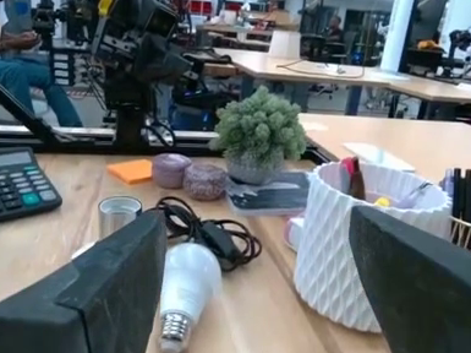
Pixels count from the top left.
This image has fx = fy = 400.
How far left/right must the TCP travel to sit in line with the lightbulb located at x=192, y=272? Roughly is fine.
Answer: That's 3 cm left.
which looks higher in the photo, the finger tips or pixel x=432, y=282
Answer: In the photo, the finger tips appear higher than pixel x=432, y=282.
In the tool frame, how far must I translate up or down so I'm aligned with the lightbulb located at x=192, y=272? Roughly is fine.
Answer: Shift 15 cm down.
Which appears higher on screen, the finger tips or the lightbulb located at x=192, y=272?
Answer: The finger tips are higher in the picture.
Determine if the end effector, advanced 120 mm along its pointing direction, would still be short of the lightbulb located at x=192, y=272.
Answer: yes
